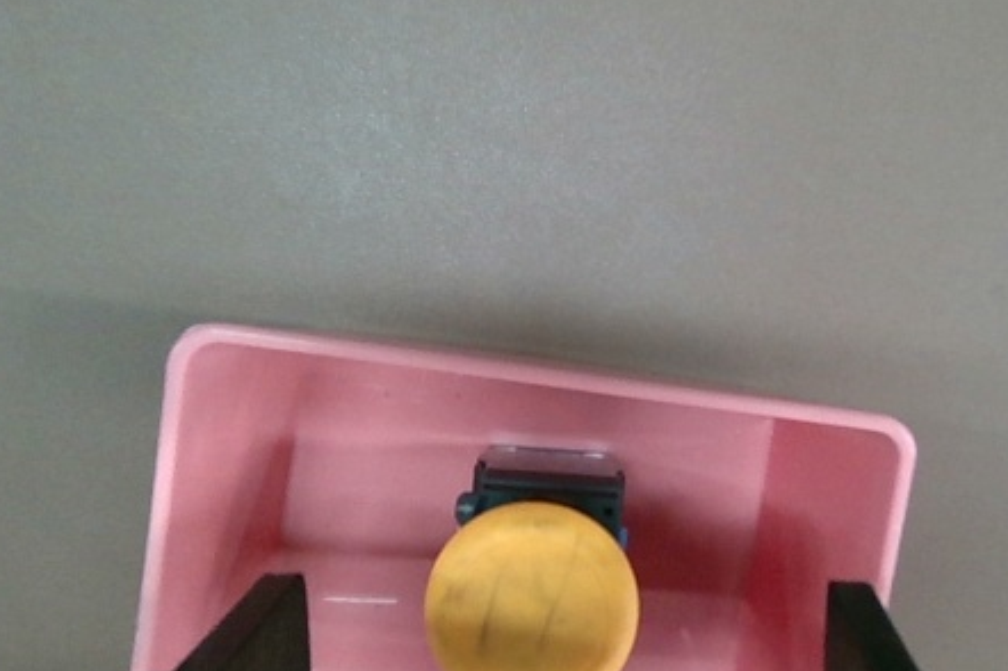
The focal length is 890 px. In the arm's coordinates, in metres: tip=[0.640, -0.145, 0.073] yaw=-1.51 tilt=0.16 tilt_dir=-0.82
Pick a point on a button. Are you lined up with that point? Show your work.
Button: pixel (534, 605)
Spot straight below the gripper: (574, 603)
Gap right in the image ≈ -0.008 m
Gap up in the image ≈ 0.003 m
Image right, in the arm's axes = (cos(yaw), sin(yaw)) = (cos(-1.51), sin(-1.51)) = (0.061, -0.998)
Image up, in the arm's axes = (-sin(yaw), cos(yaw)) = (0.998, 0.061)
Move = gap right × image right + gap up × image up = -0.008 × (0.061, -0.998) + 0.003 × (0.998, 0.061) = (0.003, 0.008) m
Target = tip + move = (0.640, -0.145) + (0.003, 0.008) = (0.643, -0.137) m
Length of the move = √(0.003² + 0.008²) = 0.009 m
Lined up (within 0.02 m)? 0.009 < 0.02, so yes
